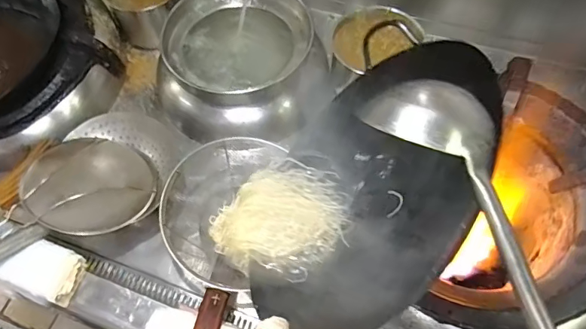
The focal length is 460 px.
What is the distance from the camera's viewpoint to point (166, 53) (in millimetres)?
956

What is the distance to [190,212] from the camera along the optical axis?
0.887 metres

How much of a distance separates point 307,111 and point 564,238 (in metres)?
0.533

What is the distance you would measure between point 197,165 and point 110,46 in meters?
0.339

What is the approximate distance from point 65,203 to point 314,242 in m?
0.440

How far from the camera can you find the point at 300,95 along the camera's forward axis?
3.295 feet

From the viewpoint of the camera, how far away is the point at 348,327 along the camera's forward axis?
1.904ft

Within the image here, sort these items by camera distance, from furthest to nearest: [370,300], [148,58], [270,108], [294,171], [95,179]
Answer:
[148,58] → [270,108] → [95,179] → [294,171] → [370,300]

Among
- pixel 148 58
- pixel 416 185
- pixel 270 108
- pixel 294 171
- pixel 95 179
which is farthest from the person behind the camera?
pixel 148 58

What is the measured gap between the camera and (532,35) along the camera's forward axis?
3.892 feet

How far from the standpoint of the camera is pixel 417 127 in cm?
45.1

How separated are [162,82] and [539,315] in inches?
34.02

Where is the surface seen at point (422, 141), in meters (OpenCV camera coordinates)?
(0.121, -0.020, 0.452)

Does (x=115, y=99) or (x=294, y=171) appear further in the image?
(x=115, y=99)

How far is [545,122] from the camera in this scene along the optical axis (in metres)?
0.866

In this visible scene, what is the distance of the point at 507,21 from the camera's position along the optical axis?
3.973 ft

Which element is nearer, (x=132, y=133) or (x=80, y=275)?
(x=80, y=275)

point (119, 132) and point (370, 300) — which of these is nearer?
point (370, 300)

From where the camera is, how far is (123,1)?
1035 mm

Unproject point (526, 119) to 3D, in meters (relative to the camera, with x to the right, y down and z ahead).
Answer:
(0.414, -0.076, 0.876)

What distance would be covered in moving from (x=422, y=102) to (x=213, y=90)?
56.0cm

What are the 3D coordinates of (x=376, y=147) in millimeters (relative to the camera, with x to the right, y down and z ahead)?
(128, -23, 742)

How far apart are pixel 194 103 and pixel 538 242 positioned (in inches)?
29.07
